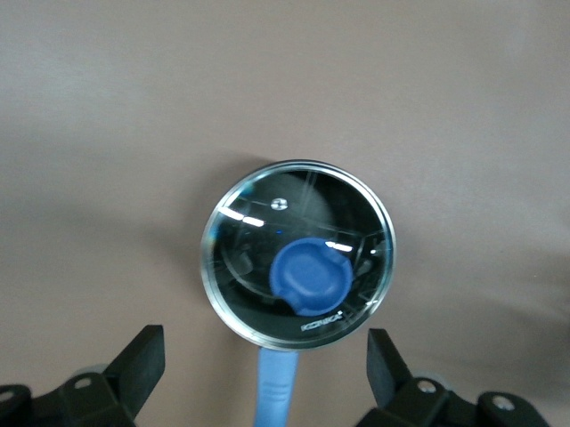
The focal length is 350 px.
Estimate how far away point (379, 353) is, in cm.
12.8
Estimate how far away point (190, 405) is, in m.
0.394
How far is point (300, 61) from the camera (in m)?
0.357
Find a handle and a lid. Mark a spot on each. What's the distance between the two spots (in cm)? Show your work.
Handle: at (278, 391), depth ≈ 31.0 cm
Lid: at (241, 241), depth ≈ 30.2 cm
Offset in the image plane ≈ 14.0 cm
Depth offset = 31.0 − 30.2 = 0.8 cm
Total distance = √(offset in the image plane² + depth offset²) = √(14.0² + 0.8²) = 14.0 cm
